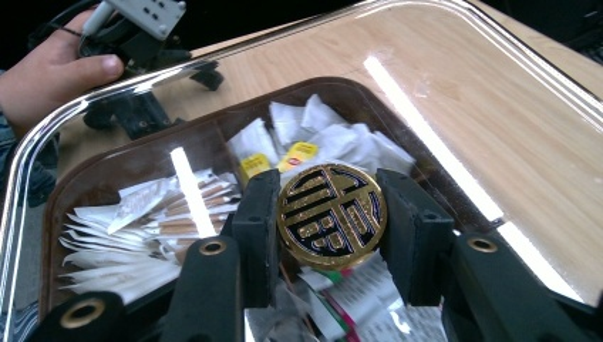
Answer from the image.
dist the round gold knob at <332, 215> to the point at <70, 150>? Around 34.6 centimetres, point to point.
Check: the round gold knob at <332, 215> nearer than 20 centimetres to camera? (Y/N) Y
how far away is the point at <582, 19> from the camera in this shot The depth is 126.1 centimetres.
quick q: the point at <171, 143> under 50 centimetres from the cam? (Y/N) Y
